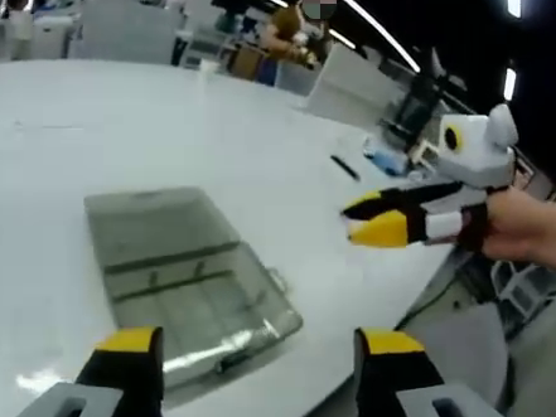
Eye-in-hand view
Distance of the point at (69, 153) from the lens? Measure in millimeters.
336 mm.
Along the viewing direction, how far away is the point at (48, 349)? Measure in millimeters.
143 mm.
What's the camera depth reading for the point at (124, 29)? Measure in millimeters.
876 mm.
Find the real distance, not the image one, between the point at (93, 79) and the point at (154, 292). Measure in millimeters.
718 mm.
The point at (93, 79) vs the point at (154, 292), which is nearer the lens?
The point at (154, 292).
